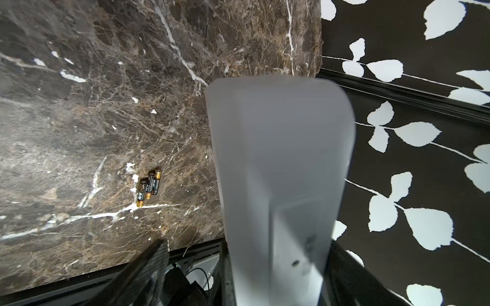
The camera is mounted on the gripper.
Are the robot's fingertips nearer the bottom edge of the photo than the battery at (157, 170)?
yes

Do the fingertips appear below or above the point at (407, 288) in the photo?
above

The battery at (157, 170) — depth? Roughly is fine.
28 cm

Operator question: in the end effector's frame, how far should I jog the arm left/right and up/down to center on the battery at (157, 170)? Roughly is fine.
13 cm to the left, 7 cm down

